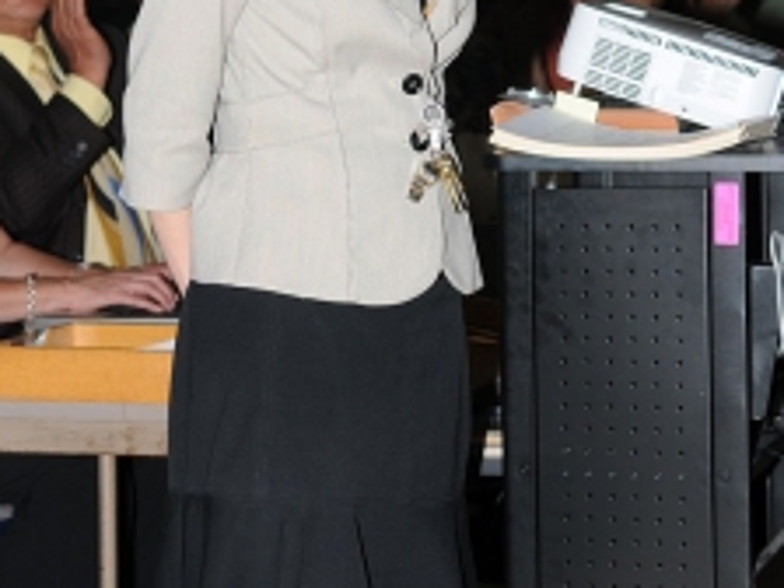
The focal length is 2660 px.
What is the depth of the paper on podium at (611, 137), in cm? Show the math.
Endpoints: (491, 117), (771, 135)
True size ≈ 29.5 cm
Apparent size = √((771 − 491)² + (135 − 117)²) = 281 px
Depth = focal length × true size ÷ apparent size = 2660 × 29.5 ÷ 281 = 279.3 cm
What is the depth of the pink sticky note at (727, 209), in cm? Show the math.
Endpoints: (727, 180), (726, 247)
True size ≈ 7.1 cm
Apparent size = √((727 − 726)² + (247 − 180)²) = 67 px
Depth = focal length × true size ÷ apparent size = 2660 × 7.1 ÷ 67 = 281.9 cm
